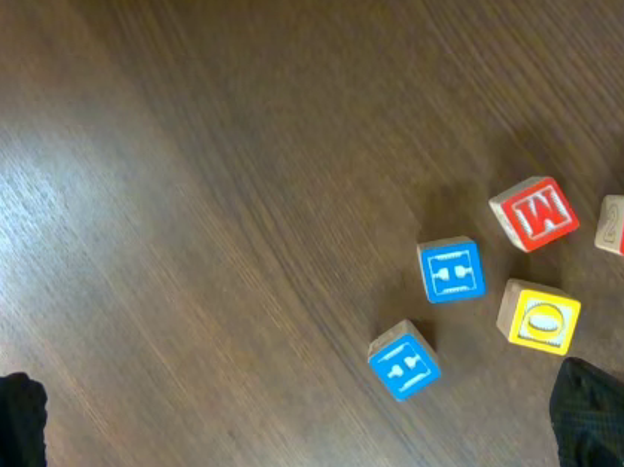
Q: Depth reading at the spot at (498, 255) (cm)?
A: 29.3 centimetres
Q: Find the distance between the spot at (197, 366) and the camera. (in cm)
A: 33.3 centimetres
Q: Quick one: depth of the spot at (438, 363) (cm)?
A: 30.4 centimetres
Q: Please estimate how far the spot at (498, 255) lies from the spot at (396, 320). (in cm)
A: 7.2 centimetres
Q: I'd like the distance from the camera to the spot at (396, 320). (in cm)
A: 30.7 centimetres
